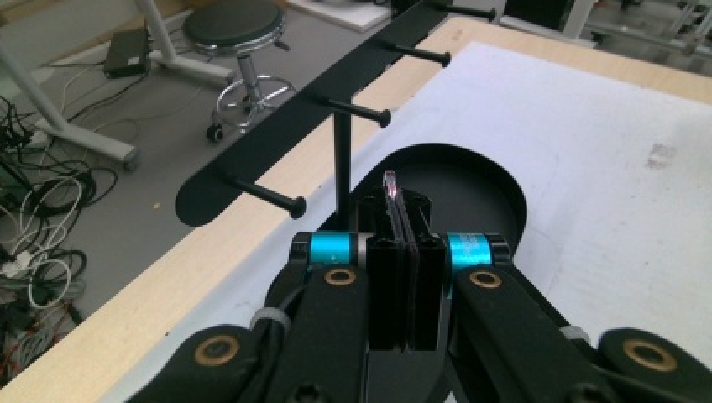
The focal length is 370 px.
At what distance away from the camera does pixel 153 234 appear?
3.995 ft

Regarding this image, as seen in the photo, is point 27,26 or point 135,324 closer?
point 135,324

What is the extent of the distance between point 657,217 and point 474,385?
15.81 inches

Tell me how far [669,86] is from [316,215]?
55.3 cm

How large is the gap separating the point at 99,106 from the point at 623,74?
78.90 inches

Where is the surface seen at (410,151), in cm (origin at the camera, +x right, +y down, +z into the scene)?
(5.9, -5.4, 39.5)

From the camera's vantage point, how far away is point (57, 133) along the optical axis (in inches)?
58.41

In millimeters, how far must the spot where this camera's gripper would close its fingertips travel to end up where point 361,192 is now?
251

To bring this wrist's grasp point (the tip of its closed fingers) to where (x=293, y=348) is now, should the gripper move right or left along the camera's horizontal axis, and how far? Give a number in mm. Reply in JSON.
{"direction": "left", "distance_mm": 19}

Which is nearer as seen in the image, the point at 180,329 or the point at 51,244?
the point at 180,329

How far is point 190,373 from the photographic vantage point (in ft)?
0.166

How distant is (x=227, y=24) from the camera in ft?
3.618

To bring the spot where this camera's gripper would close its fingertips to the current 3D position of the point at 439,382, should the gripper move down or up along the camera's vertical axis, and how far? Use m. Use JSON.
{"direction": "down", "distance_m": 0.120}

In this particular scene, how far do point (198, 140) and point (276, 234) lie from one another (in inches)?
52.08

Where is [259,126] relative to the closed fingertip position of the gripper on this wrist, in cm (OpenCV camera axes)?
(-5.3, -4.1, 4.9)

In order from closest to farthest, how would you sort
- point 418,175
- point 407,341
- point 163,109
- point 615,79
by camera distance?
point 407,341
point 418,175
point 615,79
point 163,109

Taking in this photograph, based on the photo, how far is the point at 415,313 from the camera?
0.084 m

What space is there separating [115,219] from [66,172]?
379 mm

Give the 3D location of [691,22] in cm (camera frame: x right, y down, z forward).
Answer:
(155.5, -83.2, 168.8)

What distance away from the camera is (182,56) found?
195.7 cm

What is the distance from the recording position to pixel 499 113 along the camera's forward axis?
1.553ft

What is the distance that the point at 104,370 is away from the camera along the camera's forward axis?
298mm

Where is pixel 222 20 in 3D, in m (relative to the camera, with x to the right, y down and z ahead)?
(-0.414, -0.559, 1.121)

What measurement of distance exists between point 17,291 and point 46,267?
3.50 inches

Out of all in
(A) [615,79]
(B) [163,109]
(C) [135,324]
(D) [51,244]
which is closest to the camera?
(C) [135,324]

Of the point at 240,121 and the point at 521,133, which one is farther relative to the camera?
the point at 240,121

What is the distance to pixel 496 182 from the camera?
38.1 centimetres
